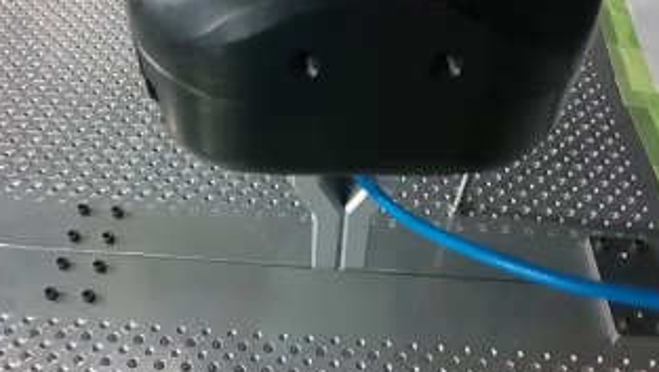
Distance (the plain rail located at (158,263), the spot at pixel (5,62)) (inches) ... 13.6
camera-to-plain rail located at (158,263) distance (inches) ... 20.8
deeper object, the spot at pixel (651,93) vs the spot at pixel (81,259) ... spot at pixel (651,93)
